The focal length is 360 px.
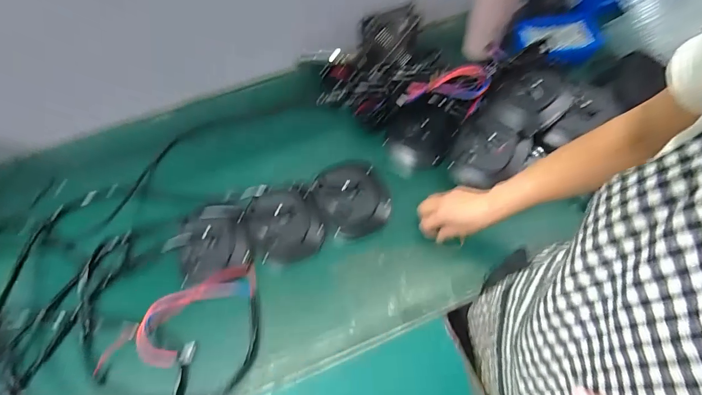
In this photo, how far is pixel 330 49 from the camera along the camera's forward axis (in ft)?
2.337

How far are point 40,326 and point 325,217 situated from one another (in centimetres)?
45.3

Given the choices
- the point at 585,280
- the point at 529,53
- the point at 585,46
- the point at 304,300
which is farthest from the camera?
the point at 585,46

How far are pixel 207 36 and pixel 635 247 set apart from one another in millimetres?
729

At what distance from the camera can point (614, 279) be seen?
0.252 meters

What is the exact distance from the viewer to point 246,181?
67.3 cm

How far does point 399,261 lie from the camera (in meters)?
0.583

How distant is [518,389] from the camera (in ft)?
1.161

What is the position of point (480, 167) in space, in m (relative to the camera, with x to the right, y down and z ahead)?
(0.213, -0.050, 0.595)

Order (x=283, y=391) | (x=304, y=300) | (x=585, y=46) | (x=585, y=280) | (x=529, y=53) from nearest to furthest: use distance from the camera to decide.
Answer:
(x=585, y=280) → (x=283, y=391) → (x=304, y=300) → (x=529, y=53) → (x=585, y=46)

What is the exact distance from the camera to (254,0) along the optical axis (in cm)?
58.0

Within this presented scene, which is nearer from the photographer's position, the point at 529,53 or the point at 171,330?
the point at 171,330

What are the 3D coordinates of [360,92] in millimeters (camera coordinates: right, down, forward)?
(17, -193, 664)

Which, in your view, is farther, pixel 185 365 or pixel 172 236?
pixel 172 236

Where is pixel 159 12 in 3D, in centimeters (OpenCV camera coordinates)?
(-34.3, -33.0, 64.7)

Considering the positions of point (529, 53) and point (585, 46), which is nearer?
point (529, 53)

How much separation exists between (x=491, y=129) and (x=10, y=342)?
808 mm

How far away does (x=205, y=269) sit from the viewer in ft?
1.891

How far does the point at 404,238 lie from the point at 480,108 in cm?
25.8

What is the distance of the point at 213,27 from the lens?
0.663m

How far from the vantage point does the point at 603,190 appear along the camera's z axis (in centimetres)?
27.6

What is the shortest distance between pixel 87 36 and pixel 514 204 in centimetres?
84.9

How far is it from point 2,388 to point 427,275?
0.624 meters
